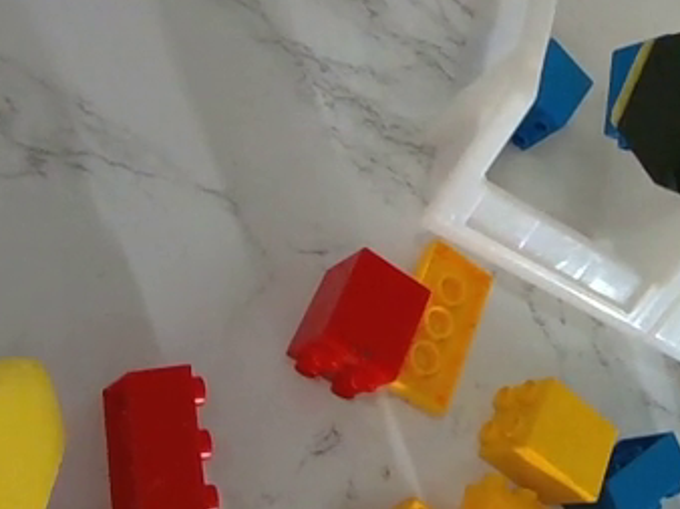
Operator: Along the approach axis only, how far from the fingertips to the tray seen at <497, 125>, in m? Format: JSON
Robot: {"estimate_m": 0.199}
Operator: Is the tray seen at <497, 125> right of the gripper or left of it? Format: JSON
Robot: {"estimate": "right"}
